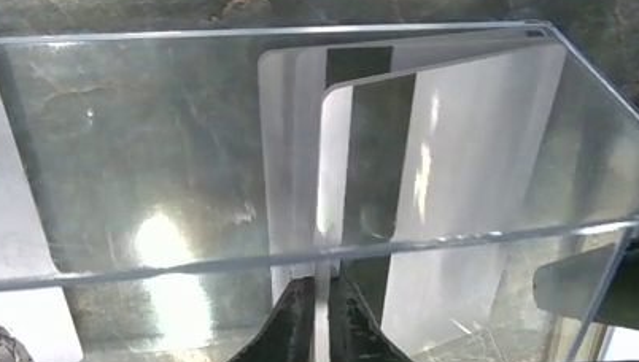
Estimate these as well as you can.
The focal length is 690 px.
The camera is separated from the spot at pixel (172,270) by 16 cm.
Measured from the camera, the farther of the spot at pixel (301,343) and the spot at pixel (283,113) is the spot at pixel (283,113).
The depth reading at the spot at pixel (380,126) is 15 cm.
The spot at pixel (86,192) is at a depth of 15 cm.
